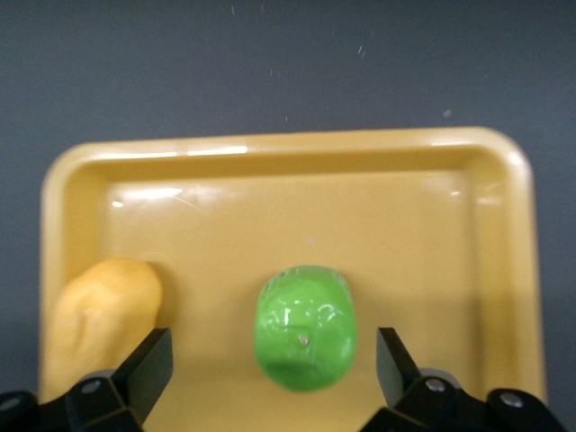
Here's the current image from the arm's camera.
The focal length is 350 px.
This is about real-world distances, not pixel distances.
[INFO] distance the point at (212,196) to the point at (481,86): 21 centimeters
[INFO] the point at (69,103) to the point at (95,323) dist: 17 centimeters
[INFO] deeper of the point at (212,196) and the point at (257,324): The point at (212,196)
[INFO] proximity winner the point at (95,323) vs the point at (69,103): The point at (95,323)
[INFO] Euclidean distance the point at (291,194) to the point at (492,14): 20 centimeters
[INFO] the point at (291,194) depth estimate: 26 centimeters
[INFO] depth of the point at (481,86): 26 centimeters
